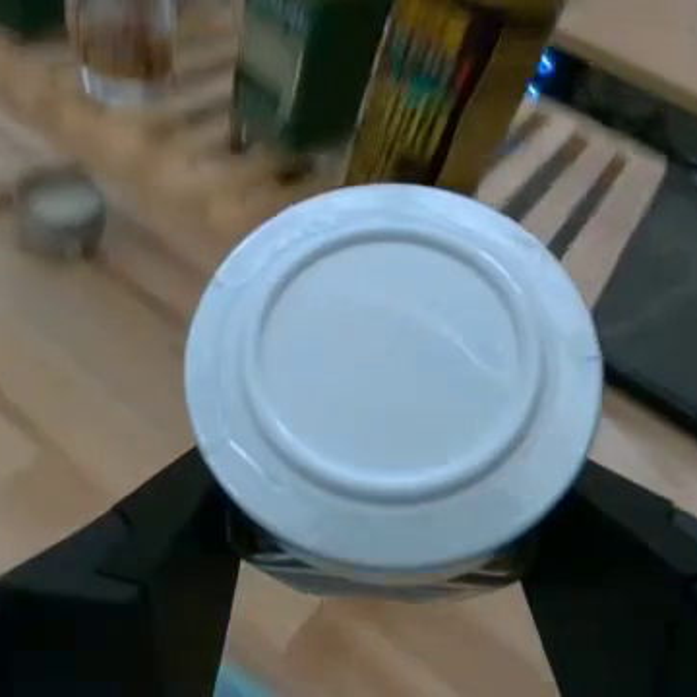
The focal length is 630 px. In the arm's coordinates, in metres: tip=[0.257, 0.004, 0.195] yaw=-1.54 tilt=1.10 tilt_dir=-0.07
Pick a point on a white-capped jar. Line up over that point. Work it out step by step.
White-capped jar: pixel (393, 361)
Where the gripper would land: (377, 454)
Error right in the image ≈ -0.008 m, ignoring height (the point only appears right of the landing spot because of the viewpoint)
Error up in the image ≈ -0.010 m, ignoring height (the point only appears above the landing spot because of the viewpoint)
Image right, in the arm's axes = (cos(yaw), sin(yaw)) = (cos(-1.54), sin(-1.54)) = (0.031, -1.000)
Image up, in the arm's axes = (-sin(yaw), cos(yaw)) = (1.000, 0.031)
Move = error right × image right + error up × image up = -0.008 × (0.031, -1.000) + (-0.010) × (1.000, 0.031) = (-0.010, 0.008) m
Target = tip + move = (0.257, 0.004) + (-0.010, 0.008) = (0.247, 0.012) m
Length of the move = √((-0.010)² + 0.008²) = 0.013 m
Lined up already (within 0.02 m)? 0.013 < 0.02, so yes
